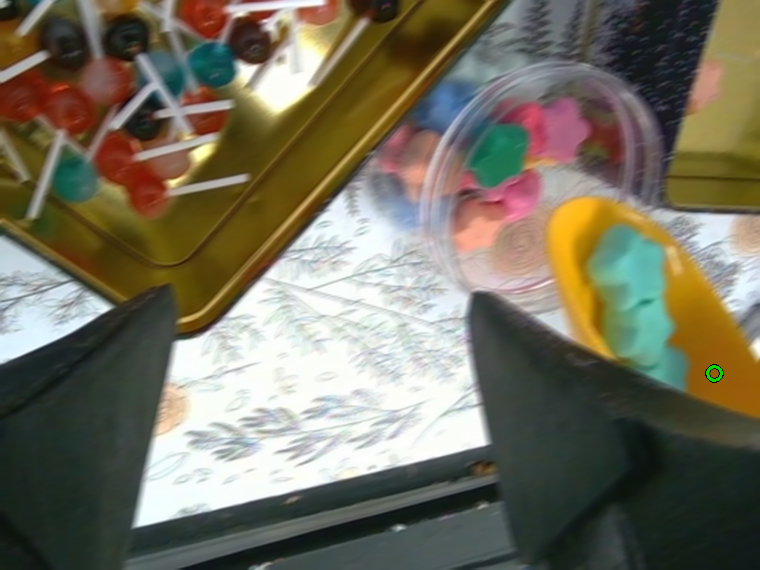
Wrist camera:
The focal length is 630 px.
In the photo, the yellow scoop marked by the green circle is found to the right of the gripper.
